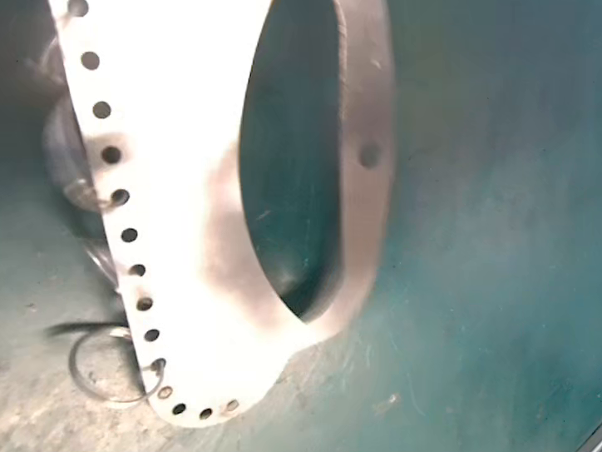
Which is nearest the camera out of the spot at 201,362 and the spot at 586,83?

Looks like the spot at 201,362.

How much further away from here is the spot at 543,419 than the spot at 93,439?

13.5 cm behind.

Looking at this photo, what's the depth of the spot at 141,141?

Roughly 16.8 cm from the viewpoint.

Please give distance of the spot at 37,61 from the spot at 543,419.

Approximately 29.9 cm.

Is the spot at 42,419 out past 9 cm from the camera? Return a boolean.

true

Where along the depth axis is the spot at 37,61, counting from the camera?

It's about 15.7 cm away.

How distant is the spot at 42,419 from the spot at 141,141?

Just about 7.3 cm.

